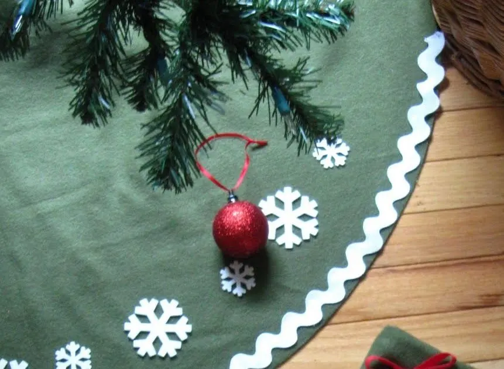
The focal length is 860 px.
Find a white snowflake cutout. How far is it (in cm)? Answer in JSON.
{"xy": [157, 328], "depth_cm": 92.3}
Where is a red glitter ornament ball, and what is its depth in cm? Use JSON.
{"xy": [240, 229], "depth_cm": 88.7}
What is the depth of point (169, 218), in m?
0.963
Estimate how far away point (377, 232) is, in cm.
95.8
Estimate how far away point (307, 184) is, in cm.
97.4
